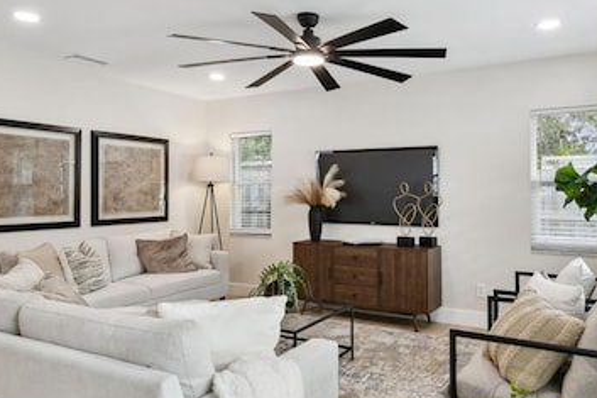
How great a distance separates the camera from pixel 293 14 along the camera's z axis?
3.36m

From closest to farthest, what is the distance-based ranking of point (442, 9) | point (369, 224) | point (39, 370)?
1. point (39, 370)
2. point (442, 9)
3. point (369, 224)

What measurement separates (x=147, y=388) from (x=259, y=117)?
4.89 meters

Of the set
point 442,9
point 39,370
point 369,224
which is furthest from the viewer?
point 369,224

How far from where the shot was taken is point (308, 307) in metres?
5.48

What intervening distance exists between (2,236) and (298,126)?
316 centimetres

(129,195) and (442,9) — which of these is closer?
(442,9)

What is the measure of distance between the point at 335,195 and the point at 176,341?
3.76 meters

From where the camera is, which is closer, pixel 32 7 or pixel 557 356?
pixel 557 356

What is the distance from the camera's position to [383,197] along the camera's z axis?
529cm

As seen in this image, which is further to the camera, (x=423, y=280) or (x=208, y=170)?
(x=208, y=170)

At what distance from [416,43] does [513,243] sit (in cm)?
212

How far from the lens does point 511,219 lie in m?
4.59

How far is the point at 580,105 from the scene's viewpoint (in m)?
4.23

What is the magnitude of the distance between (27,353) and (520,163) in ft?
13.6

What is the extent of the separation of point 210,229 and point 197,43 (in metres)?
2.97

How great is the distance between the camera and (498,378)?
220cm

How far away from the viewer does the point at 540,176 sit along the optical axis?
4.47 meters

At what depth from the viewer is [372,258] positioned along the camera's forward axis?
16.2ft

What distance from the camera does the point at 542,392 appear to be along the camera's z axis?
2073 mm

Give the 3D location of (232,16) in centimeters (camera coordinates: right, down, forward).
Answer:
(-45, -129, 347)

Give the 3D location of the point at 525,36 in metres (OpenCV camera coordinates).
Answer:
(1.83, -1.31, 3.76)

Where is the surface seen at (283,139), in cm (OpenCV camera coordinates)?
(-16, -74, 608)
